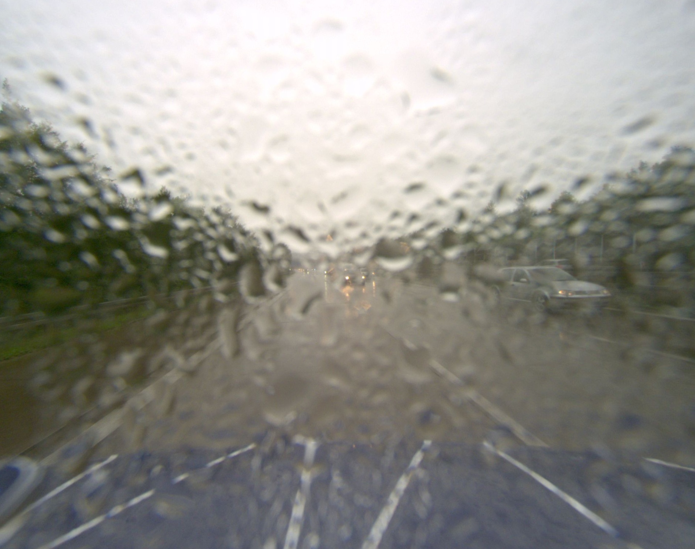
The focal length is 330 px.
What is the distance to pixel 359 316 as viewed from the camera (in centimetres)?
1229

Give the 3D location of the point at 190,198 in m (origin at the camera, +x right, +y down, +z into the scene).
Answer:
(-16.43, -7.83, 32.89)

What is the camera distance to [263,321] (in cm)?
1088

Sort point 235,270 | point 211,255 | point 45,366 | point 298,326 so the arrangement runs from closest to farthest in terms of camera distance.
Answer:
point 45,366, point 298,326, point 211,255, point 235,270

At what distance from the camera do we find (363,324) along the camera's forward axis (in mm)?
10657

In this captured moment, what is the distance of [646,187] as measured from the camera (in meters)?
41.2

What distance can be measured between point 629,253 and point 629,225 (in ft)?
10.5

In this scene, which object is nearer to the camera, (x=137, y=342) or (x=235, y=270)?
(x=137, y=342)

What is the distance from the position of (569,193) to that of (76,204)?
73.4 m

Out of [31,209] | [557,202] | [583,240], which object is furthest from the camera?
[557,202]

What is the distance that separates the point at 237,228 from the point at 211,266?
9.37 metres

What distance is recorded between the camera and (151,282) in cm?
1913

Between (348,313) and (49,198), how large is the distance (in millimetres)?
12379

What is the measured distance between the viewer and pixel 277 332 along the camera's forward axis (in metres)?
9.03

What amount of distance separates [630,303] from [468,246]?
234 ft

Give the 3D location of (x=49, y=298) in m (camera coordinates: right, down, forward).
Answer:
(-11.89, 0.96, 12.09)

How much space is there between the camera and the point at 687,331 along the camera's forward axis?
30.5 ft

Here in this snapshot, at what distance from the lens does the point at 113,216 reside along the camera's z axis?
1739cm

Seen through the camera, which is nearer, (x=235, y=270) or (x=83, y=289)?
(x=83, y=289)

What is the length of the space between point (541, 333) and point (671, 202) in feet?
122

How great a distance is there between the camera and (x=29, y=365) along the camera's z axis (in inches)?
237

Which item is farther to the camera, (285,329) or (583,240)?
(583,240)

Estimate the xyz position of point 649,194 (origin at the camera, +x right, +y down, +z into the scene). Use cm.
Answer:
(3317, -888, 4107)
